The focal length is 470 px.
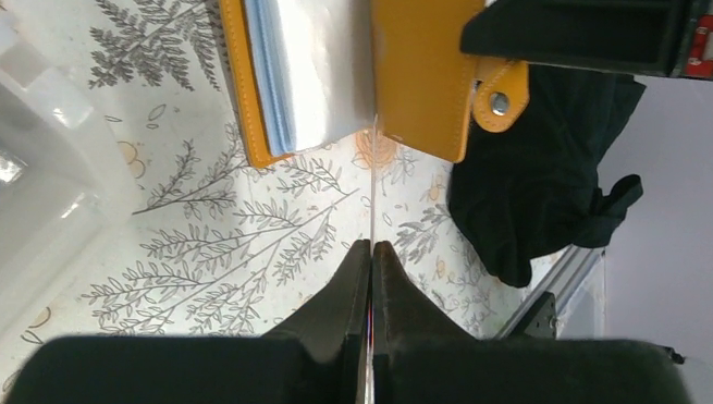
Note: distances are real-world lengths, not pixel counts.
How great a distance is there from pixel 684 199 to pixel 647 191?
0.043 meters

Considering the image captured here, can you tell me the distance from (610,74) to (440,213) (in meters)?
0.202

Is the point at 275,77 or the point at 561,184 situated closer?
the point at 275,77

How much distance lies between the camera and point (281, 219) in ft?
0.820

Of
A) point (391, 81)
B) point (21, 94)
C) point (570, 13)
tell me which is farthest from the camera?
point (391, 81)

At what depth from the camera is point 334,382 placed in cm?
4.7

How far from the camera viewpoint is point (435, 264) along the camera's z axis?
0.361 meters

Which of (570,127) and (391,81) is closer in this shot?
(391,81)

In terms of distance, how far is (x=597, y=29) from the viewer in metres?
0.177

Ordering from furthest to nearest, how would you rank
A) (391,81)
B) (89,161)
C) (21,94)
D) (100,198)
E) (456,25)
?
(391,81) → (456,25) → (100,198) → (89,161) → (21,94)

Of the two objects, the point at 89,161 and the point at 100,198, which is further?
the point at 100,198

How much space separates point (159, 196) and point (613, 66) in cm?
19.1

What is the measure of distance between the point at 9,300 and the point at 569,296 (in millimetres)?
583

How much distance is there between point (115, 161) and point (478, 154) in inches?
11.56

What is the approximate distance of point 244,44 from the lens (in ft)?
0.690

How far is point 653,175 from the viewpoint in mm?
587

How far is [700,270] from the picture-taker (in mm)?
596

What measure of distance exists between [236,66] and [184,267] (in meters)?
0.093

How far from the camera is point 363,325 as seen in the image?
8.4cm

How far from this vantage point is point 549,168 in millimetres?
389

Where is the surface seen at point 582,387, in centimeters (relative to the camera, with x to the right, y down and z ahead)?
(1.5, 1.2, 3.1)

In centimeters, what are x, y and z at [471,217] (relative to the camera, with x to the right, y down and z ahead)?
(9.1, 1.2, 36.4)

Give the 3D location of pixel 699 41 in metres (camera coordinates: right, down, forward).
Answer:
(0.116, -0.054, 0.150)
